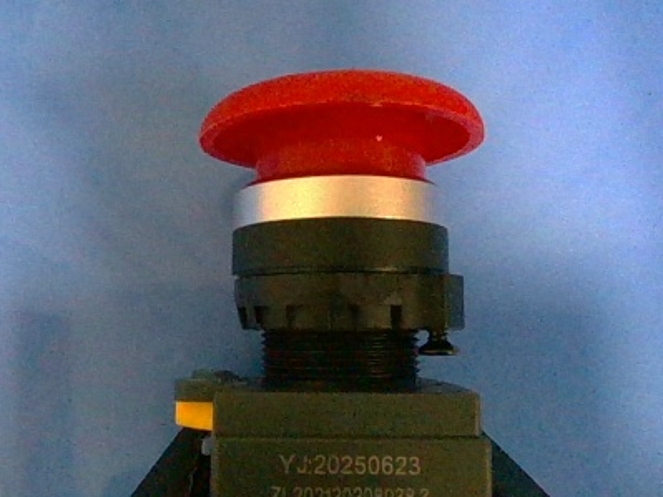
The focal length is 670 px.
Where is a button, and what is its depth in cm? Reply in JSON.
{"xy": [341, 122], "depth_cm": 8.2}
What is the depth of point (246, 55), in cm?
12.3
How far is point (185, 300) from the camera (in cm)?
11.5
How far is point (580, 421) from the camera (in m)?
0.11
